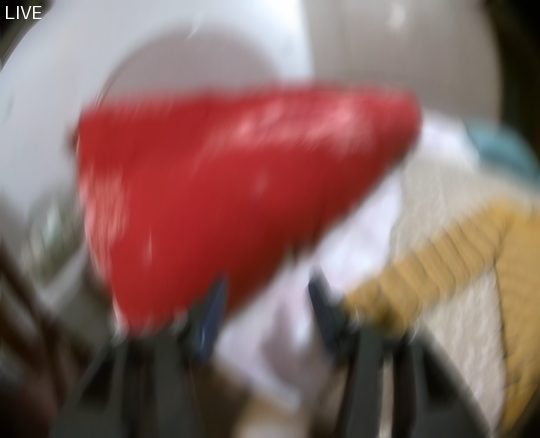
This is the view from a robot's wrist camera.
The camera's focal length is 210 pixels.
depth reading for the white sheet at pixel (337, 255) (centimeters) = 28.2
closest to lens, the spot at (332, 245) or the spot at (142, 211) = spot at (142, 211)
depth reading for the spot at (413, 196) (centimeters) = 33.7
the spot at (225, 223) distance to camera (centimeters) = 18.5
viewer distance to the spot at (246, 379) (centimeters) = 16.5
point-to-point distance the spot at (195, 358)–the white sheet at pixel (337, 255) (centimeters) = 25.5
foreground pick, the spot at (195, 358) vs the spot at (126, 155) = spot at (195, 358)
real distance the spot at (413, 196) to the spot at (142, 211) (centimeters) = 45.0
